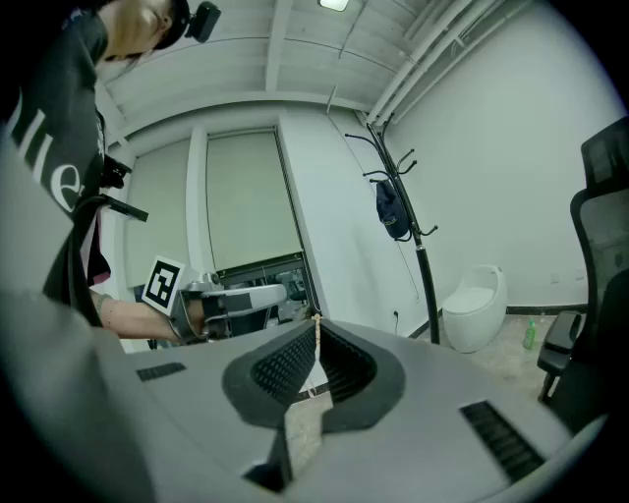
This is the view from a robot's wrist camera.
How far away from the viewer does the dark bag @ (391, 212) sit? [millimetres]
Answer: 652 mm.
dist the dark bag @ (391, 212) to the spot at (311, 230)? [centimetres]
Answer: 62 cm.
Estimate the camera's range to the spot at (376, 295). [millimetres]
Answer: 1197 mm.
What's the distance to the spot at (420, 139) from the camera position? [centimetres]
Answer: 132 cm.
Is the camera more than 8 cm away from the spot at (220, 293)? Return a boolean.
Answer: True
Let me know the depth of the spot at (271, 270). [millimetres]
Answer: 1247 mm.
